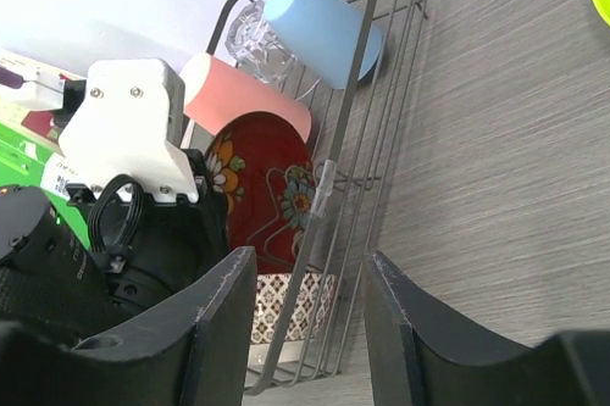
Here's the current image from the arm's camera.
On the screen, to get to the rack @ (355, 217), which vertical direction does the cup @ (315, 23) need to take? down
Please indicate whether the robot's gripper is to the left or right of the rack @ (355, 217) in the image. left
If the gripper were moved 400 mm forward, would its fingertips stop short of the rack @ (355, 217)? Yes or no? no
